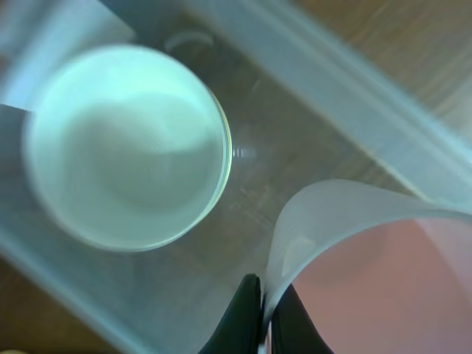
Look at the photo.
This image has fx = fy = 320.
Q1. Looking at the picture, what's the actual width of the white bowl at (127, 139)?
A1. 11.9 cm.

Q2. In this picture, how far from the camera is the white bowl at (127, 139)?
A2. 22.1 cm.

